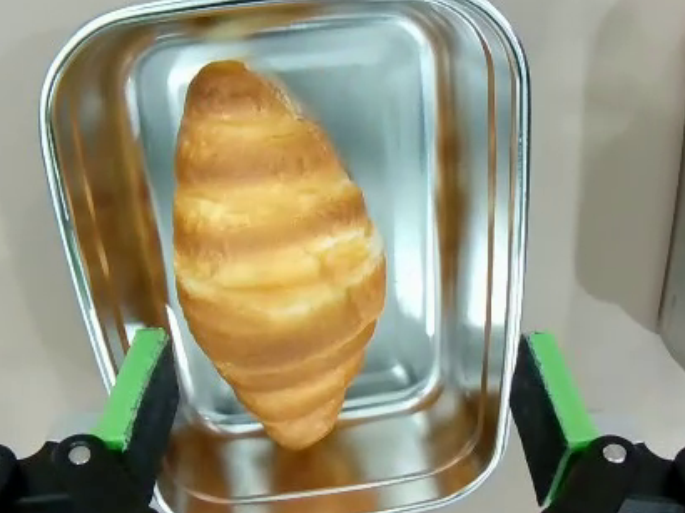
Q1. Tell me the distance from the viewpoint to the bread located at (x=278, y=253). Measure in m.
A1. 0.175 m

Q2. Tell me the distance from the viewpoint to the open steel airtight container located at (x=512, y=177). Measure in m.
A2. 0.166 m

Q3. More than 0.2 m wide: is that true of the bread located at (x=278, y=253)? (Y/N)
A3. N

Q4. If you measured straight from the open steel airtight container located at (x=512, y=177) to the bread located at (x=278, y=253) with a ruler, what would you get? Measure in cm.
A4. 7.1 cm

